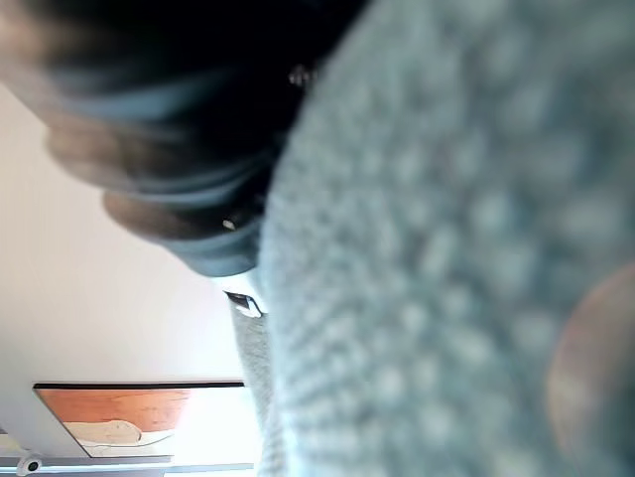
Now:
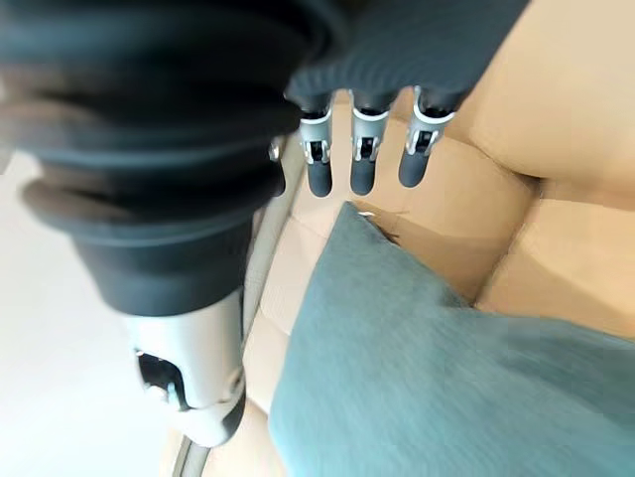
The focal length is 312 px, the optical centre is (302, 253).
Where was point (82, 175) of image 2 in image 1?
moved
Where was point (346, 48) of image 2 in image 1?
moved
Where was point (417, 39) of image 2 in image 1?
moved
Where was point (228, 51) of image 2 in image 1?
on the gripper
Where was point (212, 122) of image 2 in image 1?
on the gripper
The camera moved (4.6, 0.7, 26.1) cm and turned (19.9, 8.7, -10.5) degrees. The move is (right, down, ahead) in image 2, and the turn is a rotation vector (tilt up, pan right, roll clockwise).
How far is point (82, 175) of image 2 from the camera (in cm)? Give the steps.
Same point in image 1: it moved, so can't triangulate
Estimated depth: about 4.7 cm
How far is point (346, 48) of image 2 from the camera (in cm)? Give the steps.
Same point in image 1: it moved, so can't triangulate
Estimated depth: about 6.5 cm
